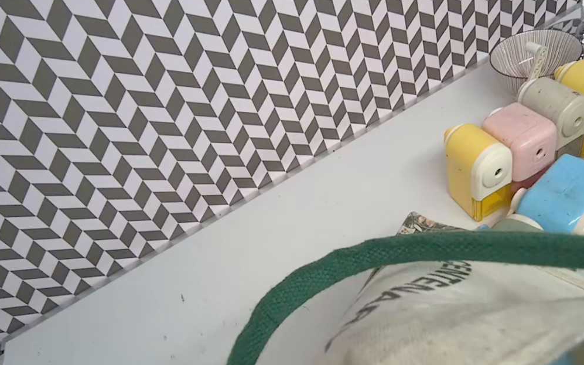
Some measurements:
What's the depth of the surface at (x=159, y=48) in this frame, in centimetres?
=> The surface at (x=159, y=48) sits about 51 centimetres away.
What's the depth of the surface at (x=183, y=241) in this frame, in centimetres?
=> The surface at (x=183, y=241) sits about 63 centimetres away.
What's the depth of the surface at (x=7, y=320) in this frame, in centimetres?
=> The surface at (x=7, y=320) sits about 60 centimetres away.
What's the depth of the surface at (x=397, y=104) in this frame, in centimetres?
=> The surface at (x=397, y=104) sits about 69 centimetres away.
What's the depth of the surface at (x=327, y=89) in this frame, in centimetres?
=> The surface at (x=327, y=89) sits about 63 centimetres away.
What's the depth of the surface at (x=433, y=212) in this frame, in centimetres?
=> The surface at (x=433, y=212) sits about 54 centimetres away.
